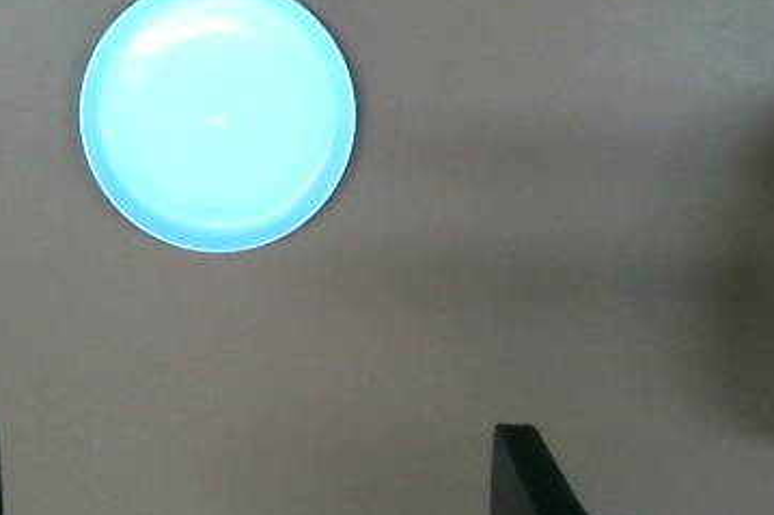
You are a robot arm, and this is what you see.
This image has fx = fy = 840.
Q1. how far till the fingertips are even with the light blue plate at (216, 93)
A1. around 41.8 cm

Q2. How far apart sideways are the gripper tips and the light blue plate, and in what direction?
A2. left: 4.6 cm

Q3. In the tool frame, what's the up-or-down component of the offset to the light blue plate from the tool axis?
A3. up: 6.8 cm

